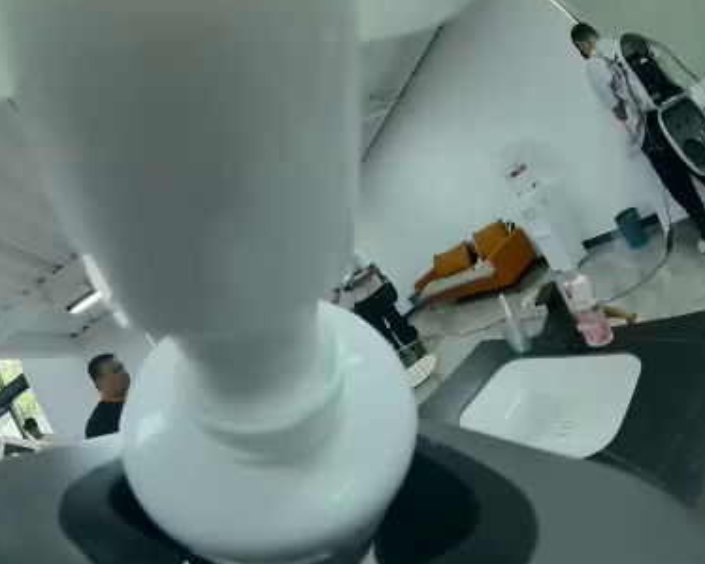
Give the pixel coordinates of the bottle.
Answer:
(596, 325)

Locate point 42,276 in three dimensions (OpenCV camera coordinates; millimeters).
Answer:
(-2862, -45, 1695)

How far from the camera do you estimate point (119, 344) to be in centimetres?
327.2

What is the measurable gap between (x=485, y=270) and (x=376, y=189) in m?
2.377

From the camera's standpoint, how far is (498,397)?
0.783 meters

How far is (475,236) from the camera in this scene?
355.8 centimetres

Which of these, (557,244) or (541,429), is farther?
(557,244)

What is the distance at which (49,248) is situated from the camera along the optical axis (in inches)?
61.49

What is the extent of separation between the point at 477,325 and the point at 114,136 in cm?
326.8

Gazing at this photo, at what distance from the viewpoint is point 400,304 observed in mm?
4885

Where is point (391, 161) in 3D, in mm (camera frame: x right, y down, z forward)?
(612, -1777, 4088)

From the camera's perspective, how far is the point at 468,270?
350.6 centimetres

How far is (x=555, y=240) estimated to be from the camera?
8.144 ft

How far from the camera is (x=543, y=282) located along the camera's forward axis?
8.908 ft

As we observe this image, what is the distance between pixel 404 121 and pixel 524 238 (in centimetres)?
206.6

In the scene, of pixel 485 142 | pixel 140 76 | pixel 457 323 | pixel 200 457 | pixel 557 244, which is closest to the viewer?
pixel 140 76

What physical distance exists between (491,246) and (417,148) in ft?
5.109
